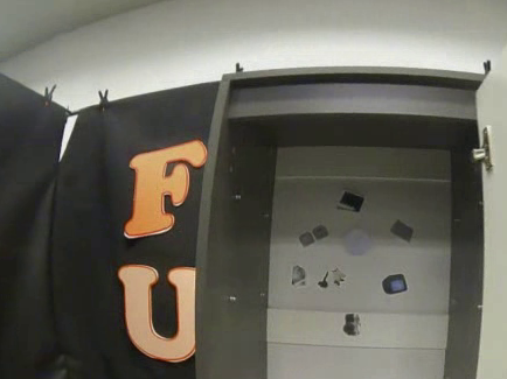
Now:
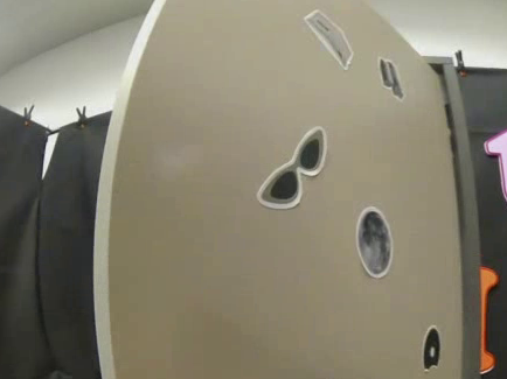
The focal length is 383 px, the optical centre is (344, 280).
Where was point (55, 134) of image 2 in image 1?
[75, 116]
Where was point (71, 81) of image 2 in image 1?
[95, 62]
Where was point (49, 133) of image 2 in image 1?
[69, 114]
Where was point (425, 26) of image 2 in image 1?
[449, 34]
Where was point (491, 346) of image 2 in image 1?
out of view
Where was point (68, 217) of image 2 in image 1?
[85, 200]
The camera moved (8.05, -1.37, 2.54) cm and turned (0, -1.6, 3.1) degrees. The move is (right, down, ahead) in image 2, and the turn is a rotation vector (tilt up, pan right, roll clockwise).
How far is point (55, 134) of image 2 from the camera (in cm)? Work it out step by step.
In image 1: (75, 116)
Lens distortion: too large to triangulate
Depth by eye ≈ 96.9 cm
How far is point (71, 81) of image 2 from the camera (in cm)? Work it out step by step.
In image 1: (95, 62)
Lens distortion: too large to triangulate
Depth by eye ≈ 127.7 cm
